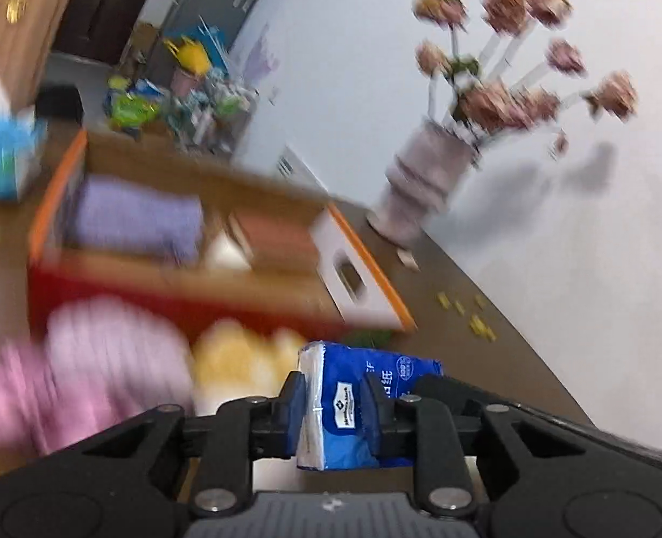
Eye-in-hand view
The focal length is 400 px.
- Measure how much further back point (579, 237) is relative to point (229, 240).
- That's about 0.249 metres.
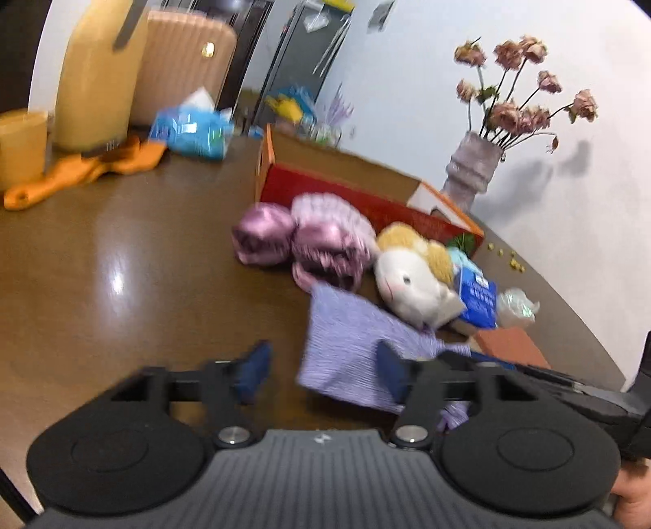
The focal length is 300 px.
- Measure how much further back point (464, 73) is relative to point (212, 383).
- That's about 0.956 metres.
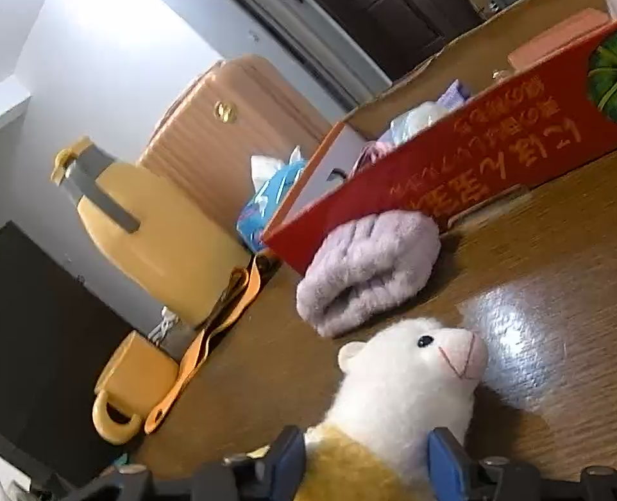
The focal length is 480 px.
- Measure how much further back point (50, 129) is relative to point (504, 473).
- That's about 3.279 metres.
